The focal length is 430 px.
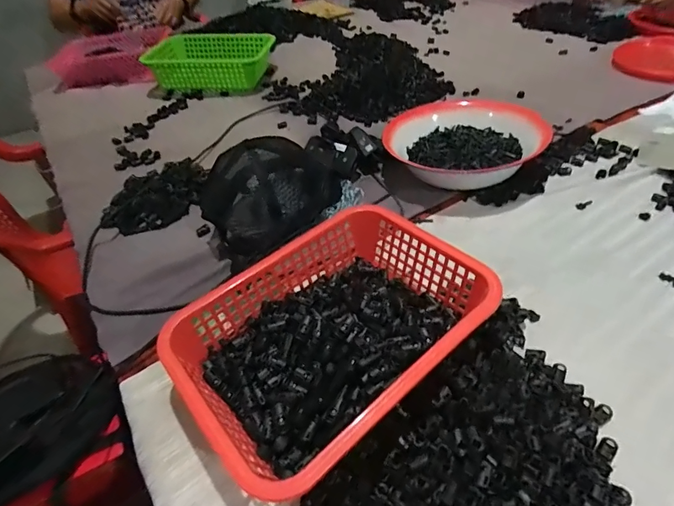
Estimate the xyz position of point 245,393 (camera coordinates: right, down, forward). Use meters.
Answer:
(-0.089, 0.136, 0.414)

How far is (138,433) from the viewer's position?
16.75 inches

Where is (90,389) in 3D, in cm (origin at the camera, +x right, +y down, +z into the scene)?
(-39.0, 21.6, 67.5)

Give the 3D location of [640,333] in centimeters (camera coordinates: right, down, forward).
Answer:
(33.4, 8.9, 47.0)

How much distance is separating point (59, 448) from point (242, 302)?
39.4cm

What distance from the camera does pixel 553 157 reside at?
714 millimetres

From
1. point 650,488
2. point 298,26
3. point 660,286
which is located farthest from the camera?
point 298,26

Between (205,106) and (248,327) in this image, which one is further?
(205,106)

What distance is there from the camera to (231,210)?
66.6 cm

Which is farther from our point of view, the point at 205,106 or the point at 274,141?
the point at 205,106

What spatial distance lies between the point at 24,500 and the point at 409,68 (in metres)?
1.02

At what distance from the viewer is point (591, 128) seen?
2.577 feet

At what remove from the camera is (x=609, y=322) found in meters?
0.48

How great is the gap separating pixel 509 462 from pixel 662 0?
1.42m

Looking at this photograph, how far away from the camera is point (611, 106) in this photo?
85.6 cm

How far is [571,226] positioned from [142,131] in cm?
82.4

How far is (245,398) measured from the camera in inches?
16.19

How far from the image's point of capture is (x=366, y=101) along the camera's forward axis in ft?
2.93

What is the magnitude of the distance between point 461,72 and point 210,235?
751mm

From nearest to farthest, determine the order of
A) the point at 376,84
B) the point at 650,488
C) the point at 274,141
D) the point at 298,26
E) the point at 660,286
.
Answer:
the point at 650,488 → the point at 660,286 → the point at 274,141 → the point at 376,84 → the point at 298,26

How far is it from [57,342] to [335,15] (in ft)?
4.34

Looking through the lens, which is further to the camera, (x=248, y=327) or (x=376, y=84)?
(x=376, y=84)

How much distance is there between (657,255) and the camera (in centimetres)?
54.9
